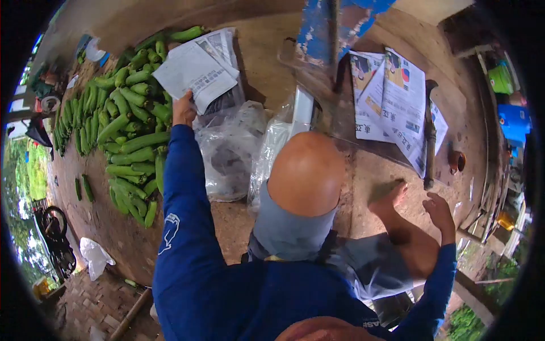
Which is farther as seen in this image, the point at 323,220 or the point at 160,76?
the point at 160,76

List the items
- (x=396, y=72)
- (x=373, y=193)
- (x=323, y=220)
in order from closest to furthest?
(x=323, y=220) < (x=396, y=72) < (x=373, y=193)

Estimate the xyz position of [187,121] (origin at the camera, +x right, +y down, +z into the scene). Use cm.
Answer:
(-24.9, -15.3, 45.7)

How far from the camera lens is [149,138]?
59.5 cm

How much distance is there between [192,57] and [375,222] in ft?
3.584

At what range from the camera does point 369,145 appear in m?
0.482

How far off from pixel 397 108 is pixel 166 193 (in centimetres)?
68.5

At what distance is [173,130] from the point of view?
0.417 m

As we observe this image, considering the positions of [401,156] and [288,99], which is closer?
[401,156]

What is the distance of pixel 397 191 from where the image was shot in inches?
27.12

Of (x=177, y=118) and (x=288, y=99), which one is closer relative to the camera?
(x=177, y=118)

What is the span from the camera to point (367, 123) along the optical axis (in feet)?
1.469

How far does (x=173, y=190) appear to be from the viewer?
12.56 inches

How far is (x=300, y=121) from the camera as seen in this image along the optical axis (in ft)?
2.097

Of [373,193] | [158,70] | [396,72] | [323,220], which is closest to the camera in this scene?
[323,220]

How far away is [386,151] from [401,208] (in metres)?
0.515

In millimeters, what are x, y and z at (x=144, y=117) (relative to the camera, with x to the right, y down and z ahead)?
(-538, -237, 564)

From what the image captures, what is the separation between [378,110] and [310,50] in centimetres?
27.4

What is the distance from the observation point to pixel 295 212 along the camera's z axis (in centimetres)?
28.6

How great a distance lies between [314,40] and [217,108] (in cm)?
42.5

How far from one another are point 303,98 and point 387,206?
25.28 inches

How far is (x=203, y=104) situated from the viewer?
19.25 inches

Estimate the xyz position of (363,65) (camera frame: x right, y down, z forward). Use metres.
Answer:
(0.277, -0.329, 0.401)
